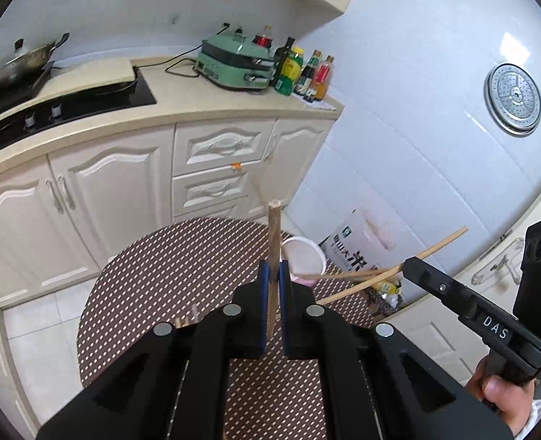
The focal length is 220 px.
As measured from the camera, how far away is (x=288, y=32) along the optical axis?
3.156 ft

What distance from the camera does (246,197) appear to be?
3.669 ft

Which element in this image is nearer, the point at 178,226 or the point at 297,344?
the point at 297,344

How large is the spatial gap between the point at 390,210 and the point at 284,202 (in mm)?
693

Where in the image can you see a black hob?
(91, 103)

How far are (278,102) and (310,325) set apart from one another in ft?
2.871

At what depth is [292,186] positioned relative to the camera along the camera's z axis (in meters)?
1.321

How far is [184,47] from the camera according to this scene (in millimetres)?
770

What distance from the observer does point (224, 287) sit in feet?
1.211

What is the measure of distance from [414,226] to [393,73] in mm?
701

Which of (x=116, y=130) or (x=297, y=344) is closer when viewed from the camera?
(x=297, y=344)

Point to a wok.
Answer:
(22, 64)

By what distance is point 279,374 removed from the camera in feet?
0.972

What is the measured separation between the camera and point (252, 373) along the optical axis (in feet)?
0.940

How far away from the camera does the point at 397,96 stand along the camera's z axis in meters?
0.746

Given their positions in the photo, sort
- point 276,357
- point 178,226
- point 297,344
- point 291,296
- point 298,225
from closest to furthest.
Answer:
1. point 297,344
2. point 291,296
3. point 276,357
4. point 178,226
5. point 298,225

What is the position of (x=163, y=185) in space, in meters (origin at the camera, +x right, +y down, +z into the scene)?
(-0.372, -0.117, 0.711)

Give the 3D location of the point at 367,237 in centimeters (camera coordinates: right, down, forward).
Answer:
(42.3, 7.9, 91.7)

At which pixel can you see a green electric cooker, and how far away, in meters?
(236, 64), 0.646 meters

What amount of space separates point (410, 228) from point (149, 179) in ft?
3.578
